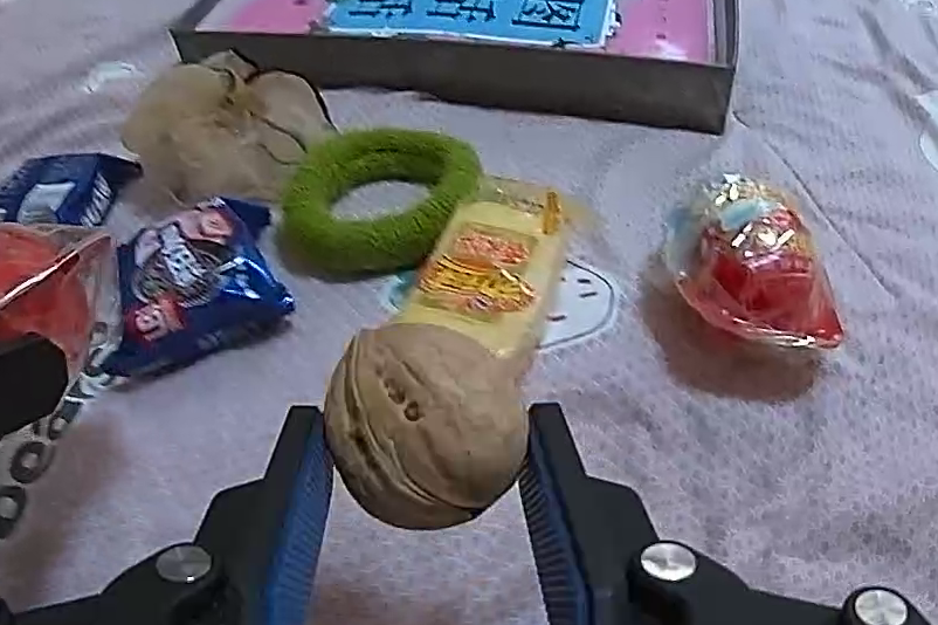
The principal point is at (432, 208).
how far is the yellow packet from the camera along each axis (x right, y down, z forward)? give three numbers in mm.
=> [19, 10, 217]
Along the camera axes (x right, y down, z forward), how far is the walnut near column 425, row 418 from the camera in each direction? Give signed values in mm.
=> [0, 26, 105]
